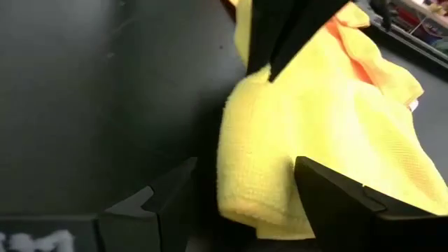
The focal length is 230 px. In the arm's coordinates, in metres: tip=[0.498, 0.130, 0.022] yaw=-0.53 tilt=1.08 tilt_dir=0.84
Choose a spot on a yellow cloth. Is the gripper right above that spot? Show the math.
Yellow cloth: pixel (330, 115)
Spot straight below the gripper: (247, 165)
Gap right in the image ≈ 0.060 m
Gap up in the image ≈ 0.046 m
Image right, in the arm's axes = (cos(yaw), sin(yaw)) = (cos(-0.53), sin(-0.53)) = (0.863, -0.506)
Image up, in the arm's axes = (-sin(yaw), cos(yaw)) = (0.506, 0.863)
Move = gap right × image right + gap up × image up = 0.060 × (0.863, -0.506) + 0.046 × (0.506, 0.863) = (0.075, 0.009) m
New position = tip + move = (0.498, 0.130) + (0.075, 0.009) = (0.573, 0.139) m
Distance to move = √(0.075² + 0.009²) = 0.076 m
Lined up (within 0.02 m)? 0.076 ≥ 0.02, so no
